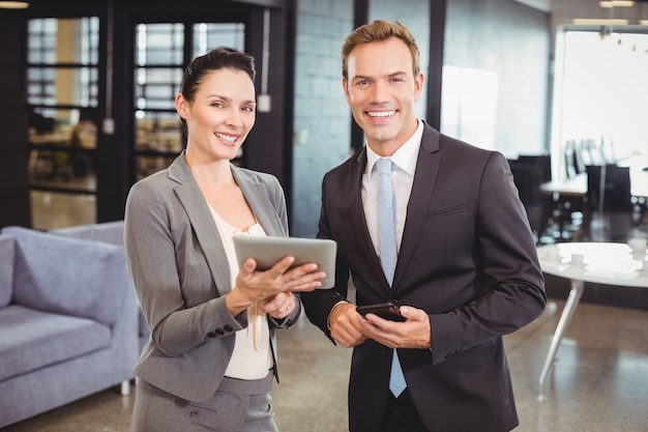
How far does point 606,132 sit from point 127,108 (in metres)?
4.39

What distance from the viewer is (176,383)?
1.78 meters

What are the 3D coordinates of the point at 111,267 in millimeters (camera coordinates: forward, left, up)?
(4000, 1052, -256)

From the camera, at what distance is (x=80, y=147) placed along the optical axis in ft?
27.0

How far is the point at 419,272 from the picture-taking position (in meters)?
1.75

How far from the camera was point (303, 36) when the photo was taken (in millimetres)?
6656

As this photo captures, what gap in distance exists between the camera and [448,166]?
1780 mm

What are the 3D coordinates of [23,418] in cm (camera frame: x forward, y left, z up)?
(366, 136, -91)

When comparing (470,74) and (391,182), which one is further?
(470,74)

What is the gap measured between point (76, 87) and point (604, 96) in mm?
5073

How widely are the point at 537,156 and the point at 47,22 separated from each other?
16.6 feet

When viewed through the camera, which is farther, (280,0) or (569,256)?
(280,0)

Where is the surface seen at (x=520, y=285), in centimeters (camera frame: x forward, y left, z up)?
(170, -41, -15)

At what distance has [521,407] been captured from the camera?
420 cm

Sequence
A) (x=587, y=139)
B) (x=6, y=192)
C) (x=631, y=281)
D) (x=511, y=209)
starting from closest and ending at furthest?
(x=511, y=209) < (x=631, y=281) < (x=587, y=139) < (x=6, y=192)

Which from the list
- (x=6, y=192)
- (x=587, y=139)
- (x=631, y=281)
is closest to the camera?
(x=631, y=281)

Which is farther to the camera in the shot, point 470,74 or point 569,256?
point 470,74

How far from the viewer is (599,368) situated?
16.1ft

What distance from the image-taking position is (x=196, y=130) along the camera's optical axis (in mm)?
1843

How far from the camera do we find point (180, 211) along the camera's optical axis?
1772mm

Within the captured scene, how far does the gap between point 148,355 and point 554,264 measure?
2951 millimetres

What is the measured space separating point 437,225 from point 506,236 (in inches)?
5.8

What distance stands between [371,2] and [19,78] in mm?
3917
